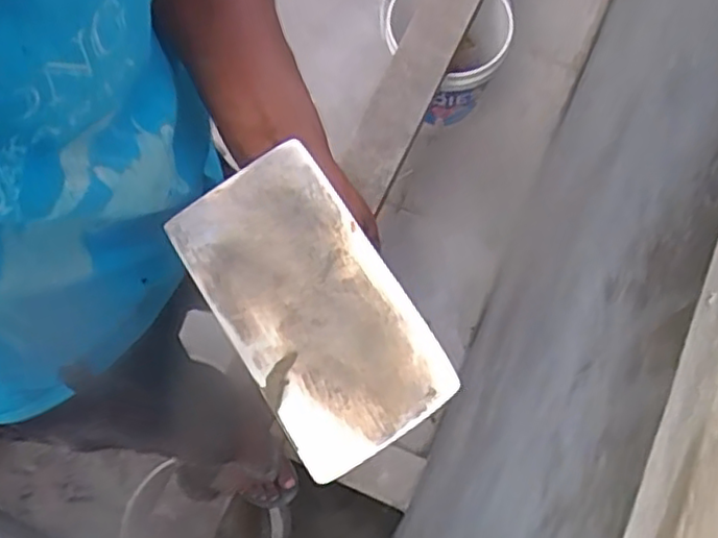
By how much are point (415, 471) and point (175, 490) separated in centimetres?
48.2

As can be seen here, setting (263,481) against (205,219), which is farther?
(263,481)

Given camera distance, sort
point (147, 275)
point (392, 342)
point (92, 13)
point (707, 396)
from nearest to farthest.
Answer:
1. point (707, 396)
2. point (92, 13)
3. point (392, 342)
4. point (147, 275)

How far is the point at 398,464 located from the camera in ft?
4.783

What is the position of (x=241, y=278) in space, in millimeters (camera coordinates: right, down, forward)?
(-61, 5, 363)

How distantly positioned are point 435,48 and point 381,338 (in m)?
1.237

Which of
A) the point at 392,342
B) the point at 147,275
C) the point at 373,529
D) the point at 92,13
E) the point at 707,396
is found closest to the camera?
the point at 707,396

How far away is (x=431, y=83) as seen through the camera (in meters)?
1.438

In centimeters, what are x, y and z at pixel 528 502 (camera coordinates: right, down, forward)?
(9.9, 13.6, 40.7)

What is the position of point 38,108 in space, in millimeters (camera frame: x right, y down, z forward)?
(-124, -62, 271)

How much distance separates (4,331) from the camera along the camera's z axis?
0.366 m

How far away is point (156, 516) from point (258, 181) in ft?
3.416

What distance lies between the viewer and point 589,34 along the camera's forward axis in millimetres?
1811

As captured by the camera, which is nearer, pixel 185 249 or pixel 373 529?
pixel 185 249

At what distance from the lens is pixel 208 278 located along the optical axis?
363mm

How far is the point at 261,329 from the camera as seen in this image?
35.4cm

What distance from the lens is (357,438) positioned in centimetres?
33.5

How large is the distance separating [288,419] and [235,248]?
9.3 centimetres

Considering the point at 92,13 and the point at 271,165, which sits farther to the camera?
the point at 271,165

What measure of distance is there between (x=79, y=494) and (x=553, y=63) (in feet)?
5.113

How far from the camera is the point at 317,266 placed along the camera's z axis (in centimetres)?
35.9

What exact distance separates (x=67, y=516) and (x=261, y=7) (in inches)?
58.16

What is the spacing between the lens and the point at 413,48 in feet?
4.918
